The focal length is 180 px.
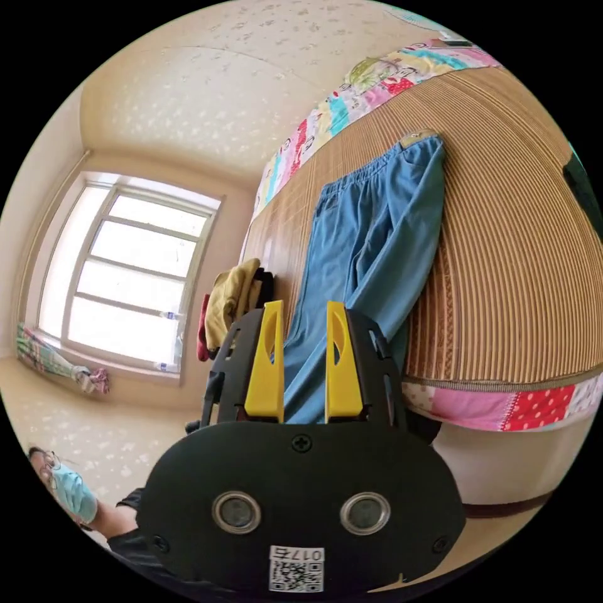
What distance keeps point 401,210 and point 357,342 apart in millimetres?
250

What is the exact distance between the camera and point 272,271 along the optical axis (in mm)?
664

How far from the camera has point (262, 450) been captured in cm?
4.2

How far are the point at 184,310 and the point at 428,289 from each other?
1.710 metres

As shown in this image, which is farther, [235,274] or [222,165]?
[222,165]

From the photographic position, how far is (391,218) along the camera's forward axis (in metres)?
0.245

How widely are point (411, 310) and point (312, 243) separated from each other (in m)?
0.303

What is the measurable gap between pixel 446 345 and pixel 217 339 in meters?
0.607

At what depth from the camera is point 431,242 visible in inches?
7.57

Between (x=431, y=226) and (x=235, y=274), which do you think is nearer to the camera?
(x=431, y=226)

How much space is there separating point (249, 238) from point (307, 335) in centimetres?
96.9

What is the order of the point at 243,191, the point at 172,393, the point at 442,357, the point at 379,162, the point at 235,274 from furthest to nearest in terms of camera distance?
the point at 243,191 > the point at 172,393 > the point at 235,274 > the point at 379,162 > the point at 442,357

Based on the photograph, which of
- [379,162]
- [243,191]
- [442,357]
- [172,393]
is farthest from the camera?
[243,191]

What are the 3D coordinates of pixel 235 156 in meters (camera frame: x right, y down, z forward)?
(-0.621, -1.429, 1.237)

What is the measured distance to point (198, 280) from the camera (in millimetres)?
1407

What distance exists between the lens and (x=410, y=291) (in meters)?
0.199

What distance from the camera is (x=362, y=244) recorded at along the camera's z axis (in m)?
0.295

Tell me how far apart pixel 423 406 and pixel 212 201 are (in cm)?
211.9

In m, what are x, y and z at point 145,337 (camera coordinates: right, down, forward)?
(-1.413, 0.272, 1.217)

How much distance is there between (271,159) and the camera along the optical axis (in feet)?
4.178

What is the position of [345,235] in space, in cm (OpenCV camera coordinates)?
(9.3, -14.8, 33.8)

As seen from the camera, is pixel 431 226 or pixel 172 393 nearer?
pixel 431 226

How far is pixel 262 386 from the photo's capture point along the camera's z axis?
0.219 ft
